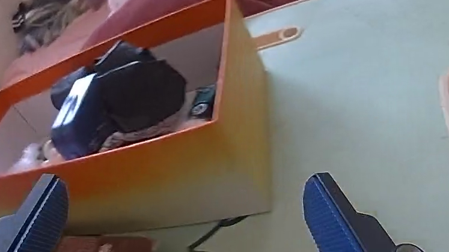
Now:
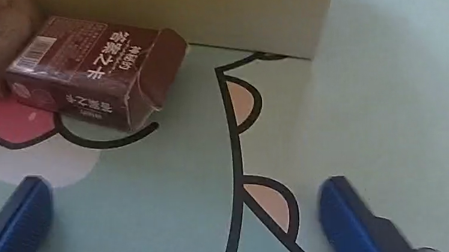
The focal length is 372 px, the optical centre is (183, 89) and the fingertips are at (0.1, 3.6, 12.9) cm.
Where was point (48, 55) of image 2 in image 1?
out of view
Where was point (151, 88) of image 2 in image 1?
out of view
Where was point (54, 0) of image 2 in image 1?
[64, 219]
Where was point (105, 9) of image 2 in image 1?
[99, 219]
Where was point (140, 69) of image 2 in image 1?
out of view
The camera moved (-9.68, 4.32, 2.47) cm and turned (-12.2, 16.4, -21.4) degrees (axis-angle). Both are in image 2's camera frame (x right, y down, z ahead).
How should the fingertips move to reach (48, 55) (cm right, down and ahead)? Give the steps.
In image 1: out of view, so can't triangulate
Depth by eye ~ 15.4 cm
Right of the camera ~ -5.9 cm
Down from the camera ~ -1.5 cm
Offset = (right, down, depth) - fingertips = (-5.9, -1.5, 15.4) - (0.1, 3.6, 12.9) = (-6.0, -5.1, 2.5) cm
Would closing now pinch that exact spot? no
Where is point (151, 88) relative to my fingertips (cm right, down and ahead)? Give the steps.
In image 1: out of view, so can't triangulate
Depth by eye ~ 14.7 cm
Right of the camera = (x - centre x) * depth / focal length = (151 - 183) * 14.7 / 372 = -1.3 cm
Down from the camera = (y - centre y) * depth / focal length = (88 - 89) * 14.7 / 372 = 0.0 cm
Offset = (right, down, depth) - fingertips = (-1.3, 0.0, 14.7) - (0.1, 3.6, 12.9) = (-1.4, -3.6, 1.8) cm
Would closing now pinch that exact spot? no
